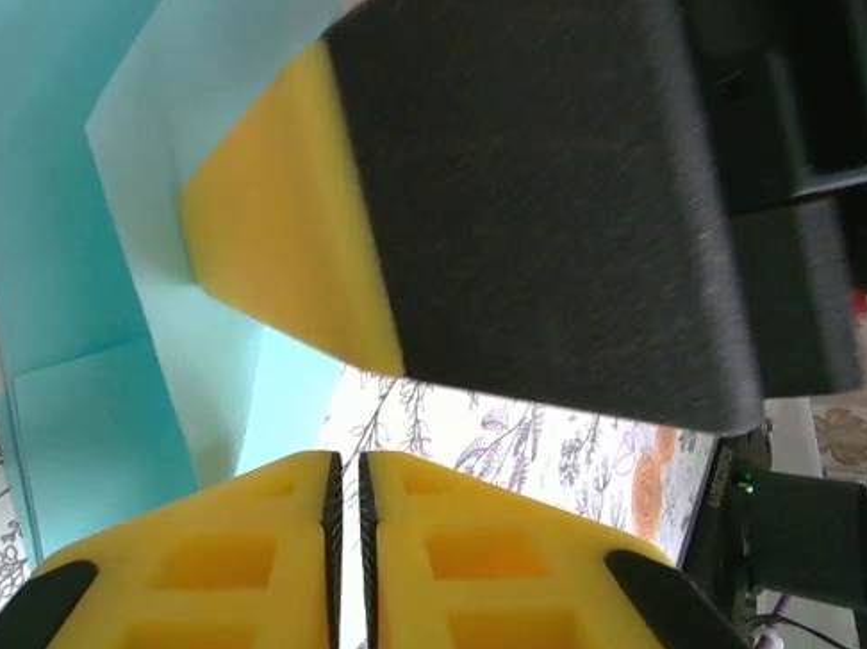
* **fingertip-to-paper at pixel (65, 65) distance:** 8 centimeters
